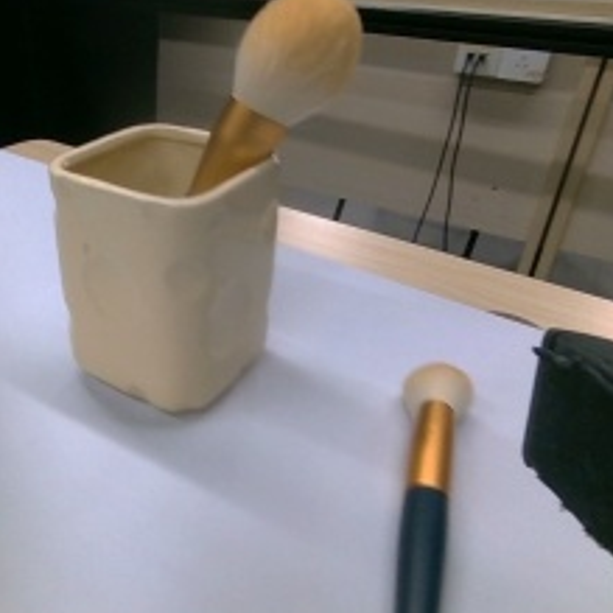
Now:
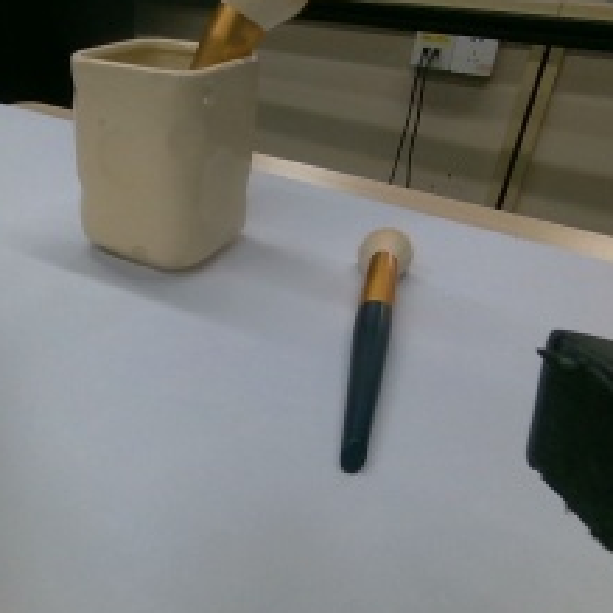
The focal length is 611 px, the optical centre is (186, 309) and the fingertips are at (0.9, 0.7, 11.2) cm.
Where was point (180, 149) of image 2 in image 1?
[180, 290]
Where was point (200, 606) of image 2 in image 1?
out of view
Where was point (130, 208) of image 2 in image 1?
[124, 345]
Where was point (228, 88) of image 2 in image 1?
[239, 208]
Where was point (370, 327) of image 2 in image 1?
[423, 525]
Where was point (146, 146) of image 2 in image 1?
[140, 284]
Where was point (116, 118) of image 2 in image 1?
[103, 247]
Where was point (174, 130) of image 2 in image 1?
[172, 267]
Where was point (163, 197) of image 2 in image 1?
[162, 340]
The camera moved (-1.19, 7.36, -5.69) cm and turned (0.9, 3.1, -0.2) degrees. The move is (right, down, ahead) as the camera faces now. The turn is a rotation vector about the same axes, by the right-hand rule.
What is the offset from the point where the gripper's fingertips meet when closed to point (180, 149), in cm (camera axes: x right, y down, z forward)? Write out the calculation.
Same point in image 1: (180, 290)
Lens distortion: small
Without the rotation = (180, 290) rotated by (-0.9, -3.1, 0.2) degrees = (147, 299)
Parallax in y = 299 - 149 = 150 px
Pixels from centre = 299 - 309 = -10 px
Depth = (focal length · move down - pixels from centre · move ahead) / parallax = (611 · 7.36 - (-10) · (-5.69)) / 150 = (4496.96 - 56.9) / 150 = 4440.06 / 150 = 29.6 cm
Right of the camera = (x - centre x) · depth / focal length = (180 - 186) · 29.6 / 611 = -0.3 cm
Down from the camera = (y - centre y) · depth / focal length = (149 - 309) · 29.6 / 611 = -7.8 cm
From the fingertips = (right, down, depth) - fingertips = (-0.3, -7.8, 29.6) - (0.9, 0.7, 11.2) = (-1.2, -8.5, 18.4) cm
Between the fingers? no
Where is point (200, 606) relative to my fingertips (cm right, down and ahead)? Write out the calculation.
Same point in image 1: out of view, so can't triangulate
Estimated depth ≈ 17.4 cm
Right of the camera = (x - centre x) · depth / focal length = (200 - 186) · 17.4 / 611 = 0.4 cm
Down from the camera = (y - centre y) · depth / focal length = (606 - 309) · 17.4 / 611 = 8.5 cm
From the fingertips = (right, down, depth) - fingertips = (0.4, 8.5, 17.4) - (0.9, 0.7, 11.2) = (-0.5, 7.8, 6.2) cm
Between the fingers? no
